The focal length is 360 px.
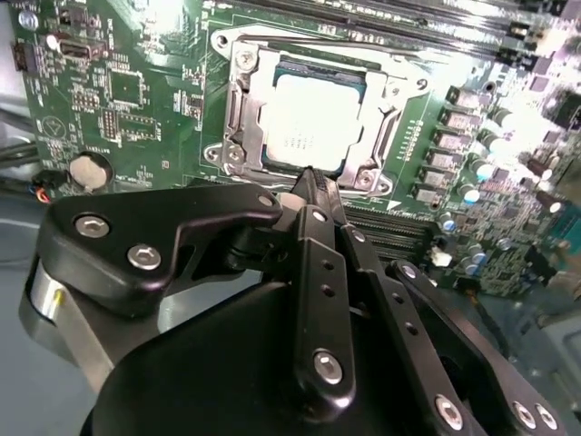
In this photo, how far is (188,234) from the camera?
0.295ft

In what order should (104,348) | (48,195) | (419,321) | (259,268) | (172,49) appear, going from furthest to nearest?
1. (48,195)
2. (172,49)
3. (259,268)
4. (419,321)
5. (104,348)

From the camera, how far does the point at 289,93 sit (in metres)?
0.166

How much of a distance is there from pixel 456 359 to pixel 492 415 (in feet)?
0.062

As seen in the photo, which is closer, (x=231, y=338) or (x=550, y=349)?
(x=231, y=338)

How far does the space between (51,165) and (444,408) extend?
221 mm

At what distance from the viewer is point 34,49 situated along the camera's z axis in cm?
16.8

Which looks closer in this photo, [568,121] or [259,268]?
[259,268]

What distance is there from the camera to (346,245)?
121 mm

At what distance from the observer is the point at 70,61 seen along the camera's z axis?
0.171 m

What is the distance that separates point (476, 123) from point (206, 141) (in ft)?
0.447

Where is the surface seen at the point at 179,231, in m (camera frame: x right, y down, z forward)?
(-0.026, 0.004, 0.085)

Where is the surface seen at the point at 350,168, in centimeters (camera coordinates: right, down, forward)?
(3.2, -2.4, 18.6)

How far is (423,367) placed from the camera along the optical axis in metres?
0.075

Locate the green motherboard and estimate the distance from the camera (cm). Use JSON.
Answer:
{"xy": [136, 81], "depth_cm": 17.4}

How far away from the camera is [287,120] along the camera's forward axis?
173 mm

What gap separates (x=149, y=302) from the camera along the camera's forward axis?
0.236 ft

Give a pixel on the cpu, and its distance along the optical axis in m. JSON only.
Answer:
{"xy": [307, 123], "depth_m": 0.173}
